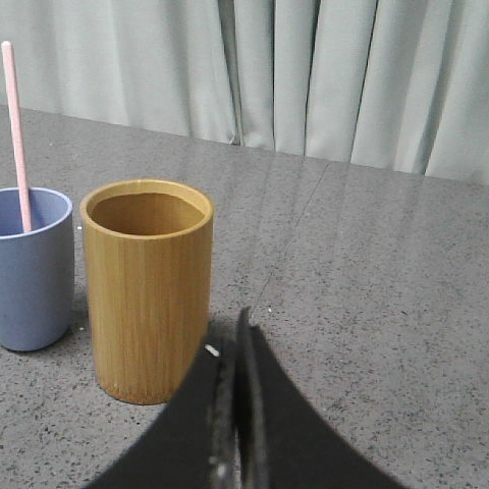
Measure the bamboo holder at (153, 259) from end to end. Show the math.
Physical size ≈ 15.0 cm
Edges: (147, 179), (147, 403)
Size in the image = 403 - 179 = 224 px
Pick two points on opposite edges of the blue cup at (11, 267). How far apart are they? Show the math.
Physical size ≈ 11.9 cm
Edges: (9, 189), (15, 350)
Size in the image = √((15 - 9)² + (350 - 189)²) = 161 px
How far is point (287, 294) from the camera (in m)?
0.458
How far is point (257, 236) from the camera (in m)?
0.552
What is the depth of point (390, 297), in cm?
46.3
